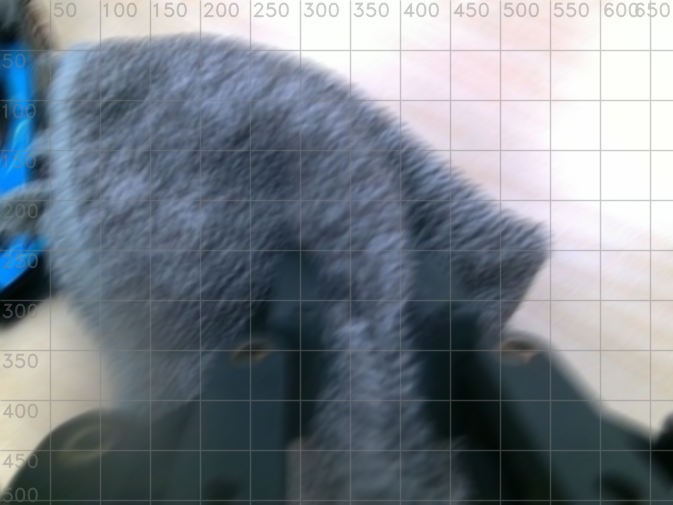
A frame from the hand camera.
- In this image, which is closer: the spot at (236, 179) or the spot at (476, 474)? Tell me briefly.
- The spot at (476, 474) sits closer.
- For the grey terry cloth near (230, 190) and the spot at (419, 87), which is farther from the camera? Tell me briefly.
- That's the spot at (419, 87).
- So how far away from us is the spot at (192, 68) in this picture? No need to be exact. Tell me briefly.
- It's 4 inches away.
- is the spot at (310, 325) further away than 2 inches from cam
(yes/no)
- Yes.
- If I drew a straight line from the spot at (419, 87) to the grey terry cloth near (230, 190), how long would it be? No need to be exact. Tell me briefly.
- My estimate is 5 inches.
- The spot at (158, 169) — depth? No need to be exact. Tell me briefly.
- Around 3 inches.
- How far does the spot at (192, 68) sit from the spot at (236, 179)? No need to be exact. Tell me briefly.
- Roughly 1 inch in a straight line.
